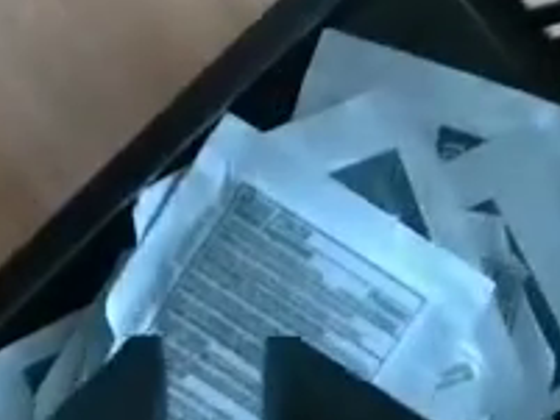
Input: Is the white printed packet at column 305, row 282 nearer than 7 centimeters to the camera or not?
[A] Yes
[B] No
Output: B
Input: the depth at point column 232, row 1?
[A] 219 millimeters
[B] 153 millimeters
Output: B
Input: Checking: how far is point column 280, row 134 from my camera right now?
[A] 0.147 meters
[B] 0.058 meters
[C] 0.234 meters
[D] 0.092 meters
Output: A
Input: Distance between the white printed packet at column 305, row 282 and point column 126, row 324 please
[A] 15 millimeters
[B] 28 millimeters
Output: B
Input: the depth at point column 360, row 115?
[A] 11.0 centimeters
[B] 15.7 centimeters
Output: B
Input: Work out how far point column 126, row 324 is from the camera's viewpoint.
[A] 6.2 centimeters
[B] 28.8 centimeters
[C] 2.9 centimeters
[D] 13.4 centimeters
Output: D
